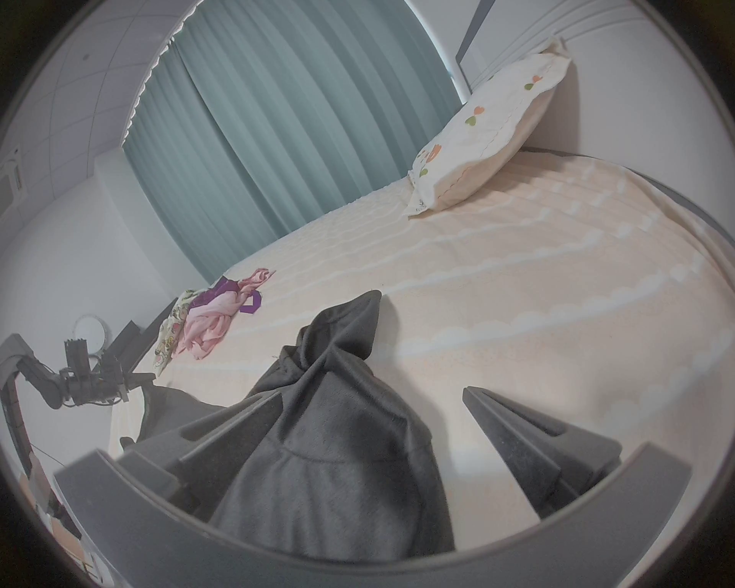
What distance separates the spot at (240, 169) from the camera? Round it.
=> 127 centimeters
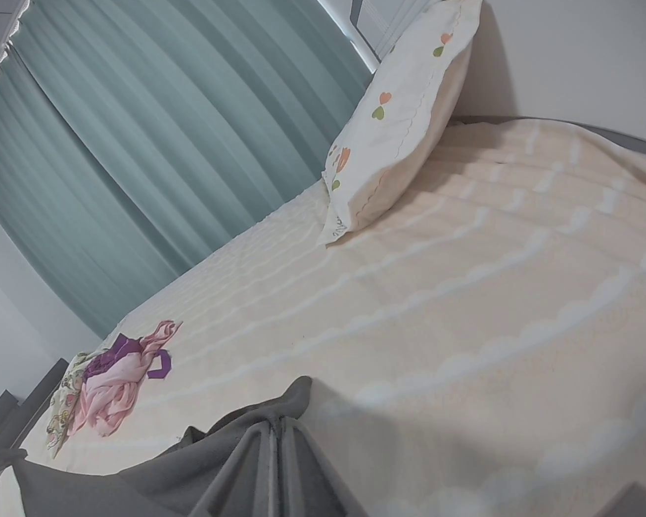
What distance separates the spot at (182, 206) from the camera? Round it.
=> 141 centimeters
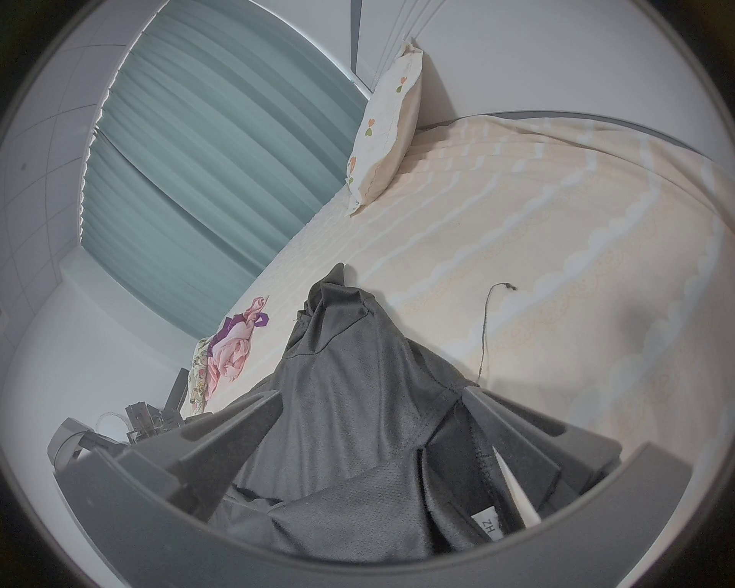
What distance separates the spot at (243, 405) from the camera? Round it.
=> 7 centimeters
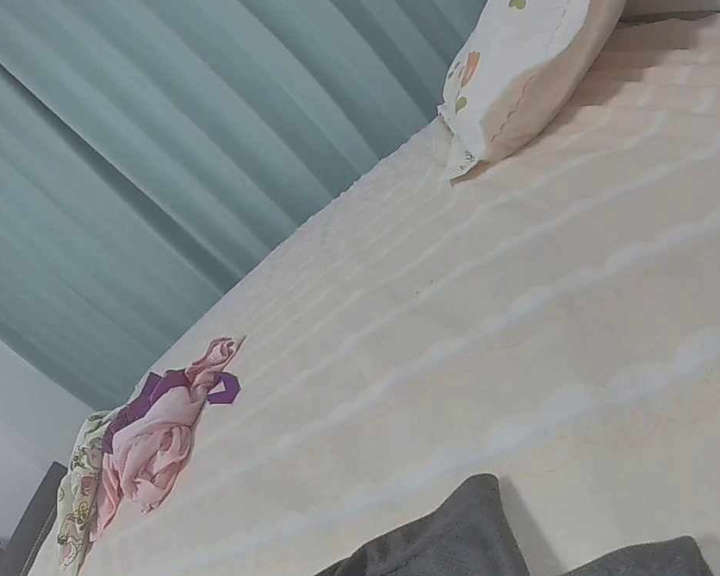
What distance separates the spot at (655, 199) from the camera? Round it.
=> 21 centimeters
